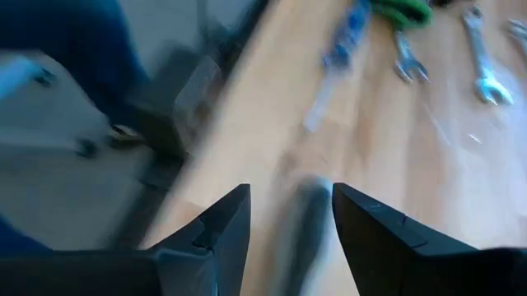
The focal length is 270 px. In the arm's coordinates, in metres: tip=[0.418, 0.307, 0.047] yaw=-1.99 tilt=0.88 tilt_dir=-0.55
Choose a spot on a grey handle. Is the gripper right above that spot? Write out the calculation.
Grey handle: pixel (300, 222)
Where the gripper would land: (271, 225)
Gap right in the picture ~ 0.018 m
Gap up in the picture ~ 0.002 m
Picture right, in the arm's axes = (cos(yaw), sin(yaw)) = (cos(-1.99), sin(-1.99)) = (-0.407, -0.913)
Picture up, in the arm's axes = (-sin(yaw), cos(yaw)) = (0.913, -0.407)
Move = gap right * picture right + gap up * picture up = 0.018 * (-0.407, -0.913) + 0.002 * (0.913, -0.407) = (-0.005, -0.017) m
New position = tip + move = (0.418, 0.307) + (-0.005, -0.017) = (0.413, 0.290) m
Distance to move = sqrt((-0.005)**2 + (-0.017)**2) = 0.018 m
Lined up (within 0.02 m)? 0.018 < 0.02, so yes
